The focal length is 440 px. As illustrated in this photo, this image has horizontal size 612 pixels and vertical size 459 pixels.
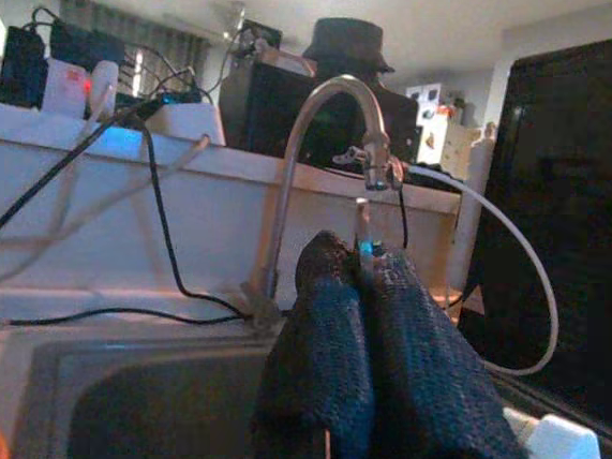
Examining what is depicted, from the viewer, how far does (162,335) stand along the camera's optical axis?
1.717ft

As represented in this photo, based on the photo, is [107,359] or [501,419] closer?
[501,419]

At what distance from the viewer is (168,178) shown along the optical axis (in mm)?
533

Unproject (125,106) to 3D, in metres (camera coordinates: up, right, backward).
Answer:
(0.147, -0.216, -0.525)

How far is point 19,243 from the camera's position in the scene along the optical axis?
0.47 metres

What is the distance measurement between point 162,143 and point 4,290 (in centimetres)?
23.5

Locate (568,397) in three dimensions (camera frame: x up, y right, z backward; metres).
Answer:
(-0.206, 0.322, -0.520)

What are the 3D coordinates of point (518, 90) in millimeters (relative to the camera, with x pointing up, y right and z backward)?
(194, 297, -598)

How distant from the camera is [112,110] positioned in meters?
0.49

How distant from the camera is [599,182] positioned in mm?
508

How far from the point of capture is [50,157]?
46.7 centimetres

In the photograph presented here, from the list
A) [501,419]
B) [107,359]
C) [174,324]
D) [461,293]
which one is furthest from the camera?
[461,293]

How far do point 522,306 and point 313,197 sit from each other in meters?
0.33

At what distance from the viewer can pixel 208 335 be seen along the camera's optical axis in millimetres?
551

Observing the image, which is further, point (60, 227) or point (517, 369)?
point (517, 369)

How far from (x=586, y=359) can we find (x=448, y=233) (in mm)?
332

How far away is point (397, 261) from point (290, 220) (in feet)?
1.82

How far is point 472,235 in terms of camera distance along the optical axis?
65.1 cm

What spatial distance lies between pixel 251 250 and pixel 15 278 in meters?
0.27

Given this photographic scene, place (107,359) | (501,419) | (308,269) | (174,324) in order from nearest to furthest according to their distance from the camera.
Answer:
1. (501,419)
2. (308,269)
3. (107,359)
4. (174,324)

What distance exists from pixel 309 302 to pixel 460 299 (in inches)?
25.66

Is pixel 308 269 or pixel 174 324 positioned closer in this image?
pixel 308 269

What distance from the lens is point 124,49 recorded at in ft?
1.71
